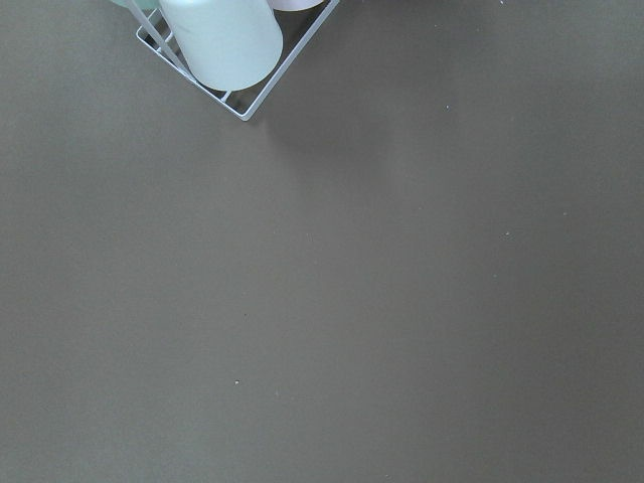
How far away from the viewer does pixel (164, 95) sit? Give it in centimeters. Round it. Approx. 46 cm
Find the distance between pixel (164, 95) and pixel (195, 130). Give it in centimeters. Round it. Approx. 5 cm
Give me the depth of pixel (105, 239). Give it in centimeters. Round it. Approx. 46 cm
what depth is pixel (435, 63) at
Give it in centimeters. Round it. Approx. 44 cm
